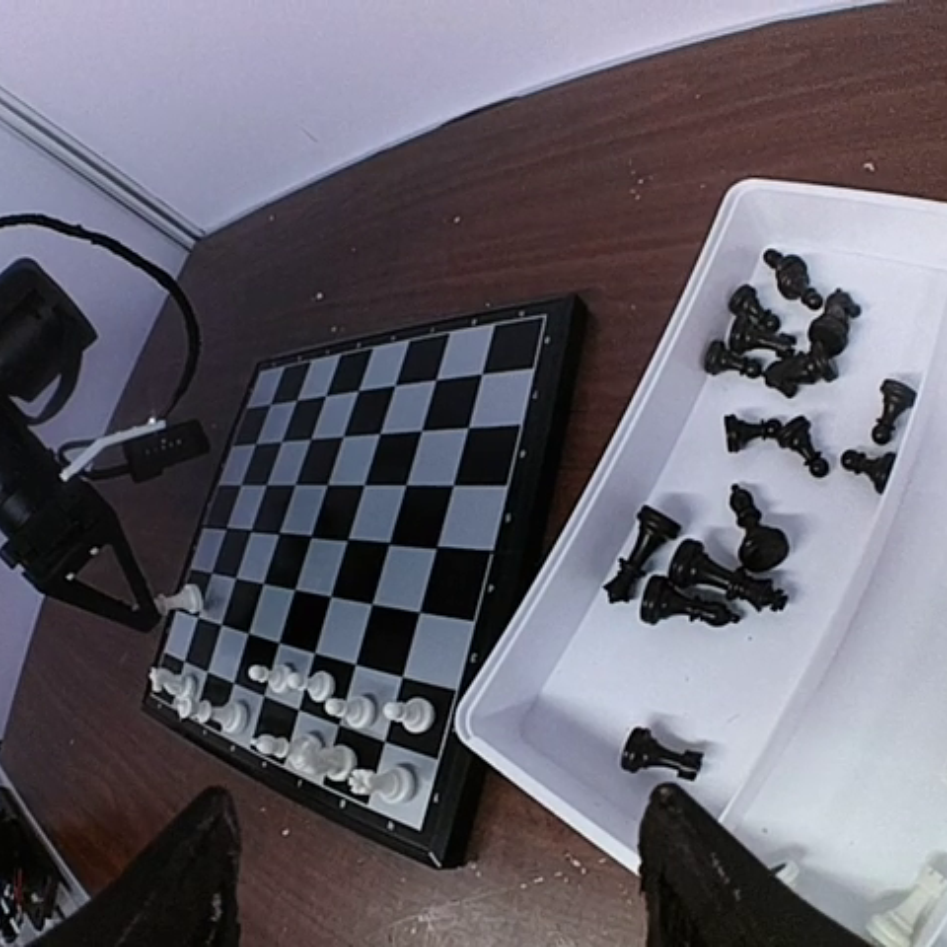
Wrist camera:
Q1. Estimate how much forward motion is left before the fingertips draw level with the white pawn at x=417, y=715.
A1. Roughly 15.0 centimetres.

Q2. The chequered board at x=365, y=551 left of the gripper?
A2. Yes.

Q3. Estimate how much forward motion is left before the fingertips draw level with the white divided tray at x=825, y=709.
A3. Roughly 8.2 centimetres.

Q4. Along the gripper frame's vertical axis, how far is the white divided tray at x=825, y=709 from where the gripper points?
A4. Down: 6.7 centimetres.

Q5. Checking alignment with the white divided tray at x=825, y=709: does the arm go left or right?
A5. Right.

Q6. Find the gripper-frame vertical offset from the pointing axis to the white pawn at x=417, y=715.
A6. Down: 12.4 centimetres.

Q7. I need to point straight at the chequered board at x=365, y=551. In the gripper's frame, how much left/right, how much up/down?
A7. Left: 3.6 centimetres, down: 9.3 centimetres.

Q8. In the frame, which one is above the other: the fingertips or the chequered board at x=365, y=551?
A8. The chequered board at x=365, y=551.

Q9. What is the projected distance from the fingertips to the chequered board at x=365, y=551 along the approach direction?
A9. Roughly 24.0 centimetres.

